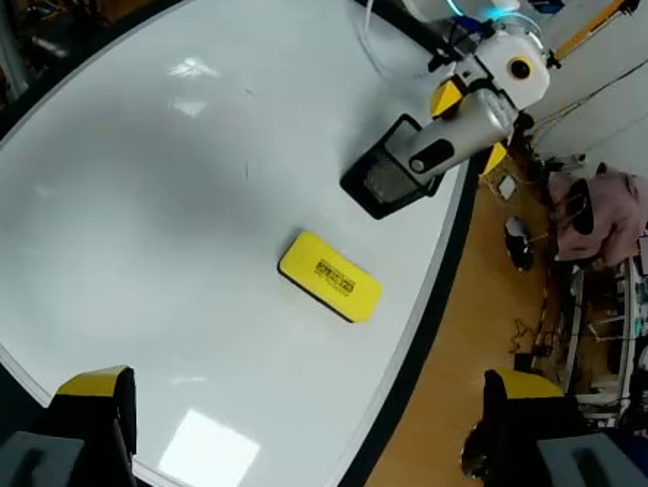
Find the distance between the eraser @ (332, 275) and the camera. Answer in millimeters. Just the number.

314

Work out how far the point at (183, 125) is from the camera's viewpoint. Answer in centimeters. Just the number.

32.4

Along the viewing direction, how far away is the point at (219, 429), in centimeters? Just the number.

25.1

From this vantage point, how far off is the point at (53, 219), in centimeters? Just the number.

23.6

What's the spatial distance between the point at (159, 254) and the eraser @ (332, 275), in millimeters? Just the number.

178

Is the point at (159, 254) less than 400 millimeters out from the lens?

Yes.

